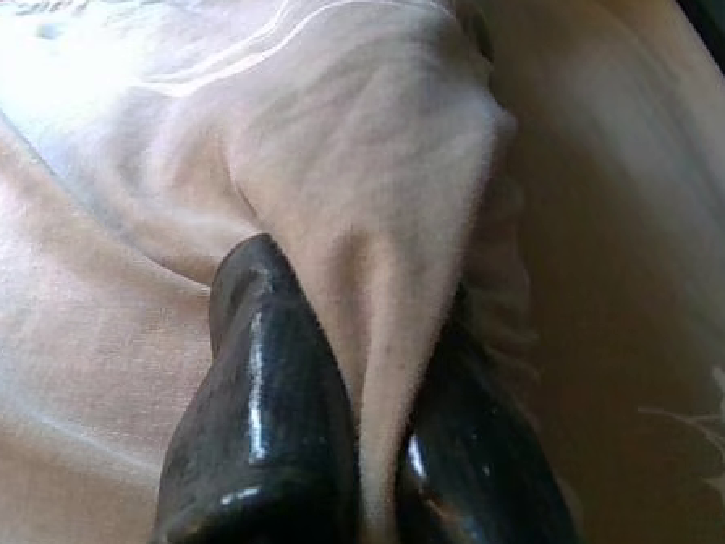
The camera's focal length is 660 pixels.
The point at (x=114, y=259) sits 0.112 metres from the camera.
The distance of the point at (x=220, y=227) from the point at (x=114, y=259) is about 0.023 metres.
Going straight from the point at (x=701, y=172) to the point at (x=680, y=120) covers 0.044 metres.
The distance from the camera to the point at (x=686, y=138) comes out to 0.395 metres.
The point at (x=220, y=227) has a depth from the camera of 0.104 metres.
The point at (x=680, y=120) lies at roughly 0.404 metres from the camera.
